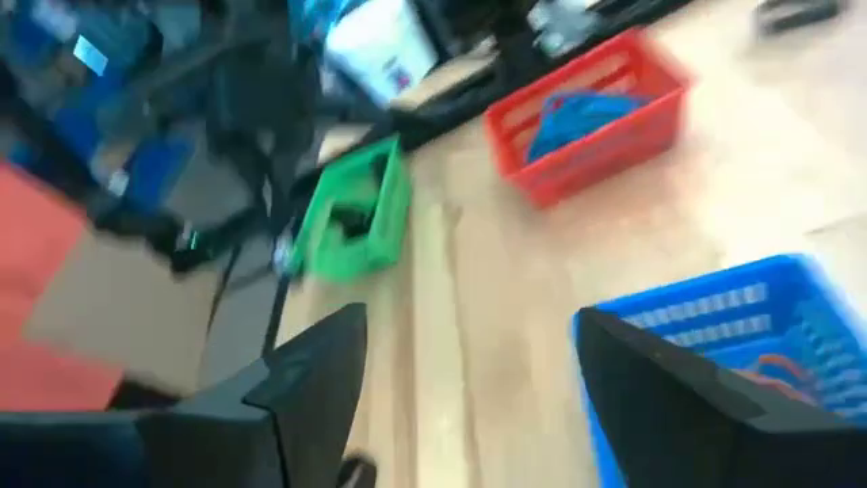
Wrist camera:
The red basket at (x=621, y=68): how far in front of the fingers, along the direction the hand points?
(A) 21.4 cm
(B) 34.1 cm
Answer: (B)
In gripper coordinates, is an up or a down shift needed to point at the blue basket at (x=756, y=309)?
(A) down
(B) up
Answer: (A)
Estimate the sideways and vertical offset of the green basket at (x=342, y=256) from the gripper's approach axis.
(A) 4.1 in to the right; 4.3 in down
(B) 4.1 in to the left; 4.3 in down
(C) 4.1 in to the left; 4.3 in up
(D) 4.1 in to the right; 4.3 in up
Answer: (B)
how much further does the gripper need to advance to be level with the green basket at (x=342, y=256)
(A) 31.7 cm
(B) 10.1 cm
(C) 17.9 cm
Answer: (A)
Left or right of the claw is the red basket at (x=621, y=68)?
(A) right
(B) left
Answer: (A)
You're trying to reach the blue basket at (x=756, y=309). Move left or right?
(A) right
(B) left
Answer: (A)
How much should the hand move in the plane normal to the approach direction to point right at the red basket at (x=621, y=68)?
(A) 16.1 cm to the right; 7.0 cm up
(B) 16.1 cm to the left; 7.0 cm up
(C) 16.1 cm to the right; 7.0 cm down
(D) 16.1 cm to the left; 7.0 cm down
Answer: (A)
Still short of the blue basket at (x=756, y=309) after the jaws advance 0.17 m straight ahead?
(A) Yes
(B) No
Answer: (B)
